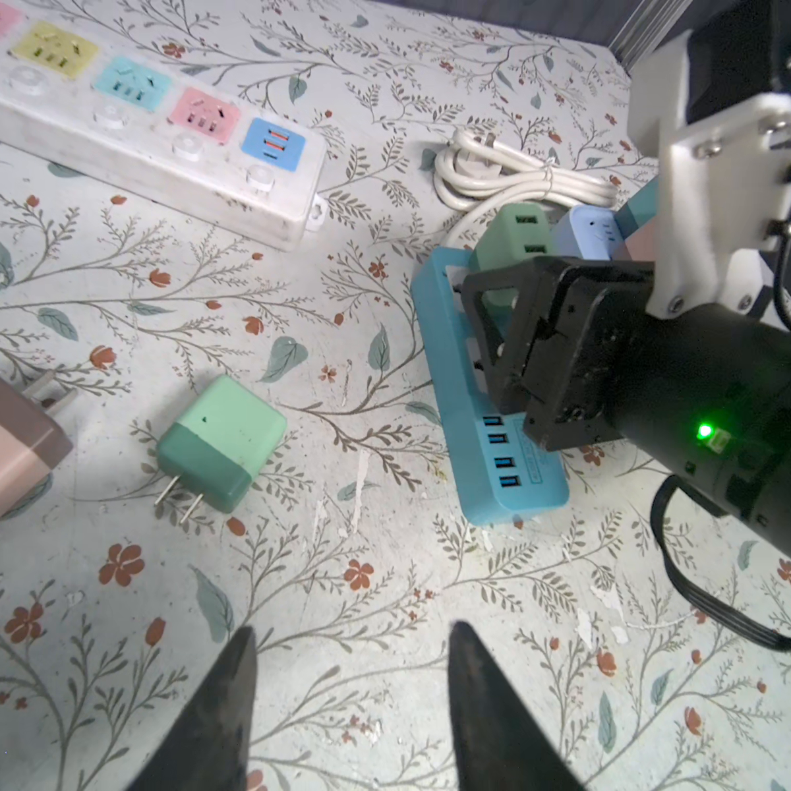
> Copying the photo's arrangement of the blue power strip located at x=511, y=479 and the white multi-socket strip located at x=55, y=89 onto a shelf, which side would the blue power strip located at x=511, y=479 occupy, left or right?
right
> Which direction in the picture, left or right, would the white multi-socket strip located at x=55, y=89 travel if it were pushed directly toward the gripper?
right
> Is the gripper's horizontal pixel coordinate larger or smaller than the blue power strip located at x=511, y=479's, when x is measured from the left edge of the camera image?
smaller
